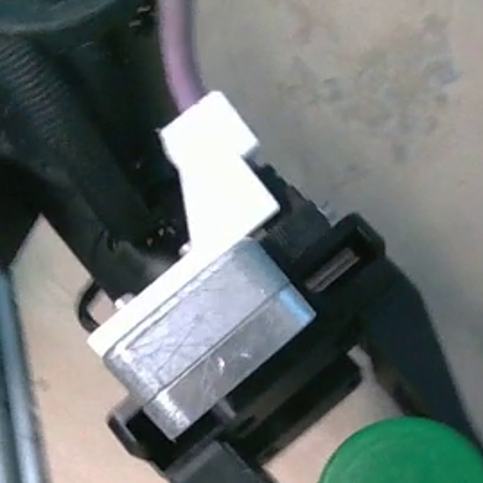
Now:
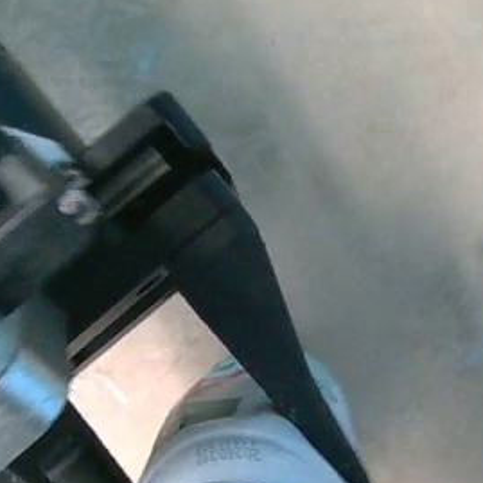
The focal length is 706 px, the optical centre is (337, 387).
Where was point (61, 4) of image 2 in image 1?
hidden
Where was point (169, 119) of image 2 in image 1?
moved
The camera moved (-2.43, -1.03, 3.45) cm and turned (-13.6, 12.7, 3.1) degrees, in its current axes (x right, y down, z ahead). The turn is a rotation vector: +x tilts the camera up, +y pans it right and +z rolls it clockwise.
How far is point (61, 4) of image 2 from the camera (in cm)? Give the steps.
In image 1: hidden, so can't triangulate
Depth by eye ≈ 36.0 cm
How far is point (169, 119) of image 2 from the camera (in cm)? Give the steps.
In image 1: it moved, so can't triangulate
Depth by eye ≈ 14.1 cm
